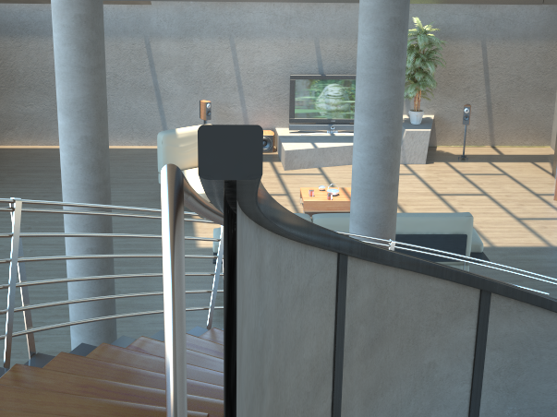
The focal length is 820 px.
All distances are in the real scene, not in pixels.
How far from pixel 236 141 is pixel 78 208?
5337 mm

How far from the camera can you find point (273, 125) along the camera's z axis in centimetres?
1499

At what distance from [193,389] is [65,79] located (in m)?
3.30

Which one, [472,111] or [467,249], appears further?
[472,111]

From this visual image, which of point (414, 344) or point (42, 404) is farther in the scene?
point (414, 344)

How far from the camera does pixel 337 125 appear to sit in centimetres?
1464

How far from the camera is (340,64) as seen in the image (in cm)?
1468

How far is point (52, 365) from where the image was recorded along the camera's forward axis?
3730 mm

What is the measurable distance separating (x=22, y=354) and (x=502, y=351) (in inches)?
178

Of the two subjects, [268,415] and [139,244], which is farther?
[139,244]

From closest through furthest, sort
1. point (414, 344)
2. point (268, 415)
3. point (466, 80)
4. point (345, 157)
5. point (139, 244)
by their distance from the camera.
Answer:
point (268, 415), point (414, 344), point (139, 244), point (345, 157), point (466, 80)

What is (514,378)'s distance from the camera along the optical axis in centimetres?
575

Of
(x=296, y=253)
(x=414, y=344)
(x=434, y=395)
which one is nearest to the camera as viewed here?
(x=296, y=253)

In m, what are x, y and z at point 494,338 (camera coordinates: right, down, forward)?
(1.42, 0.85, 5.47)

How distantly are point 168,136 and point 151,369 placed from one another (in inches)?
321

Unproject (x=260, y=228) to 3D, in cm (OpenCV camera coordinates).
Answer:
(-5, 6, 240)

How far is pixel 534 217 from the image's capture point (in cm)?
1172

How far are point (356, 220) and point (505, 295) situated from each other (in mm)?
1621

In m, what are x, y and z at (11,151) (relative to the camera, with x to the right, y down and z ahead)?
(-4.75, -1.01, 14.46)

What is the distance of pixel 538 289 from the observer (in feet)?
30.9

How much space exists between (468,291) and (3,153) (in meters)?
11.1

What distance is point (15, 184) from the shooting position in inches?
501

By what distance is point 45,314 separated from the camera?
8.60 m
